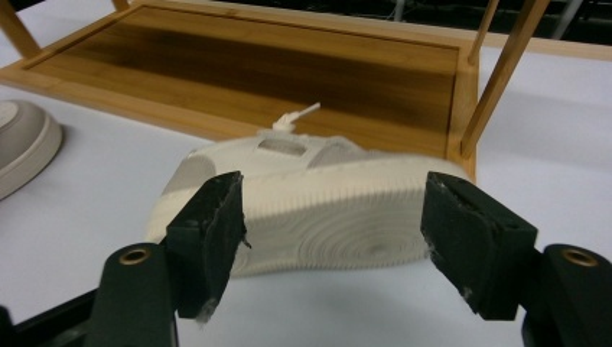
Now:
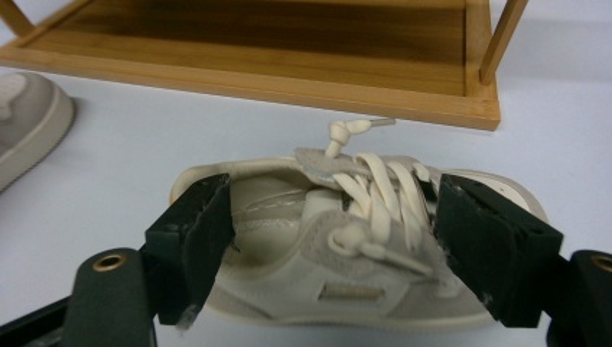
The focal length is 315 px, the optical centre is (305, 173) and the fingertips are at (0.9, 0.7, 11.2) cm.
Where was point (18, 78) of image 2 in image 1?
[9, 106]
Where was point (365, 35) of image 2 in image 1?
[357, 92]
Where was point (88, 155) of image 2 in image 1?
[67, 188]
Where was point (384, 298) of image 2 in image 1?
out of view
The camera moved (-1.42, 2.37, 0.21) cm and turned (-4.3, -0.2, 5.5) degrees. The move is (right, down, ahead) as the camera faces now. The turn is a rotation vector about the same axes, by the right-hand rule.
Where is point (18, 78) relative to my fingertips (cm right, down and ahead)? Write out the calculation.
In image 1: (9, 106)
Lens distortion: small
With the camera's turn undone = (9, 106) rotated by (4.3, 0.2, -5.5) degrees = (0, 110)
Parallax in y = 110 − 78 = 32 px
Pixels from centre = 110 − 173 = -63 px
Depth = (focal length × move down − pixels from centre × move ahead) / parallax = (315 × 2.37 − (-63) × 0.21) / 32 = (746.55 − (-13.23)) / 32 = 759.78 / 32 = 23.7 cm
Right of the camera ≈ -21.8 cm
Down from the camera ≈ -7.2 cm
From the fingertips = (right, down, depth) − fingertips = (-21.8, -7.2, 23.7) − (0.9, 0.7, 11.2) = (-22.7, -7.9, 12.5) cm
Would the fingertips close on that exact spot? no
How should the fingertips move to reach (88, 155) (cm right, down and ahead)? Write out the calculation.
In image 1: (67, 188)
Lens distortion: small
With the camera's turn undone = (67, 188) rotated by (4.3, 0.2, -5.5) degrees = (71, 187)
Parallax in y = 187 − 155 = 32 px
Pixels from centre = 187 − 173 = 14 px
Depth = (focal length × move down − pixels from centre × move ahead) / parallax = (315 × 2.37 − 14 × 0.21) / 32 = (746.55 − 2.94) / 32 = 743.61 / 32 = 23.2 cm
Right of the camera = (x − centre x) × depth / focal length = (88 − 305) × 23.2 / 315 = -16.0 cm
Down from the camera = (y − centre y) × depth / focal length = (155 − 173) × 23.2 / 315 = -1.3 cm
From the fingertips = (right, down, depth) − fingertips = (-16.0, -1.3, 23.2) − (0.9, 0.7, 11.2) = (-16.9, -2.0, 12.0) cm
Would the fingertips close on that exact spot? no
